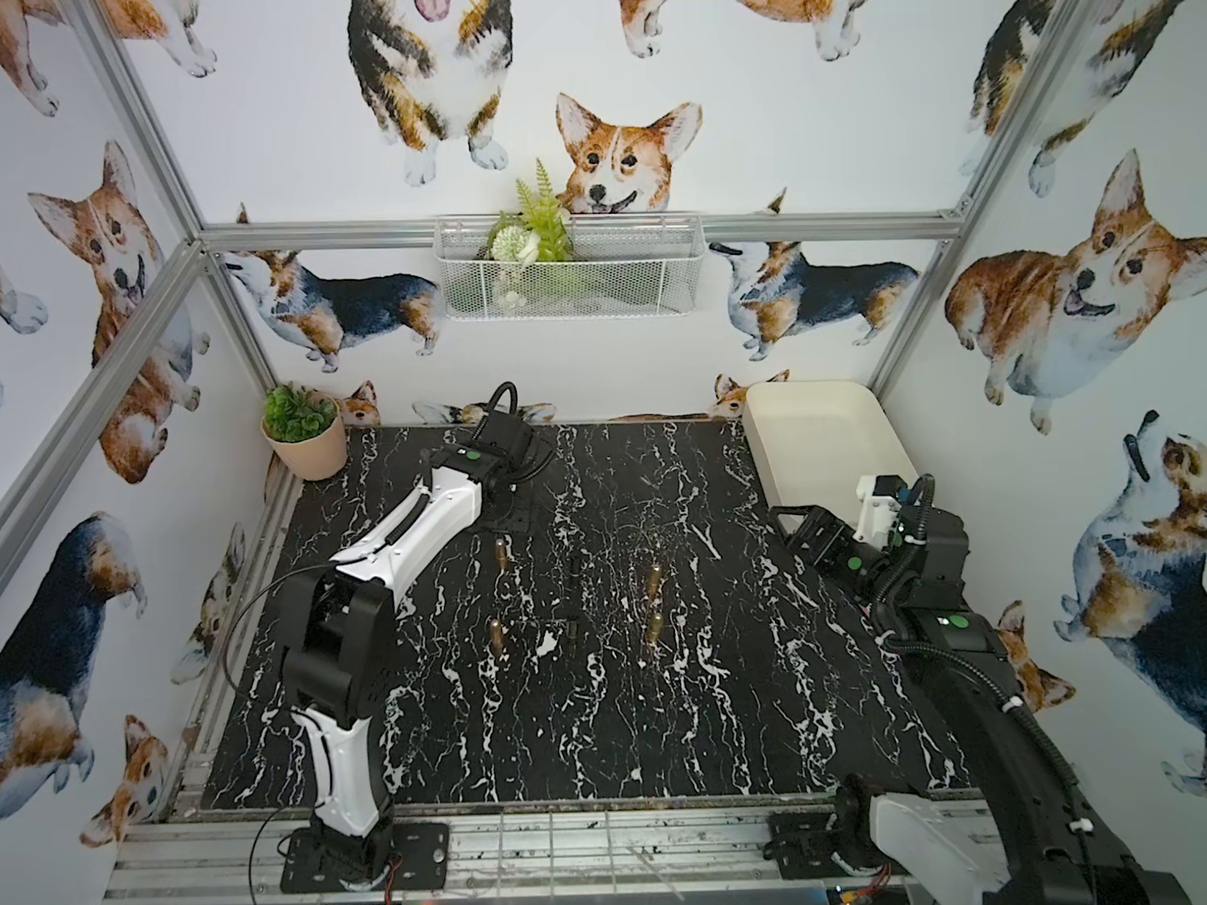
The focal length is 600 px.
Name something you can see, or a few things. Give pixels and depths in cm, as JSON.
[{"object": "artificial fern with flower", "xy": [538, 232], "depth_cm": 83.1}, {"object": "potted green plant", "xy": [303, 425], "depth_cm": 105.0}]
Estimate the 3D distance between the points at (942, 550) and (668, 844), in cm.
49.1
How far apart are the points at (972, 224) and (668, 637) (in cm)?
79.2
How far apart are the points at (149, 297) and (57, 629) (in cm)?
44.3
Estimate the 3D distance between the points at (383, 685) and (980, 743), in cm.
50.7
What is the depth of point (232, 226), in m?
0.929
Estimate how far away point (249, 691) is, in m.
0.892
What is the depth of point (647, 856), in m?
0.760
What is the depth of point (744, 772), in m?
0.818
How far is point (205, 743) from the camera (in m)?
0.865
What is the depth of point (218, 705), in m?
0.899
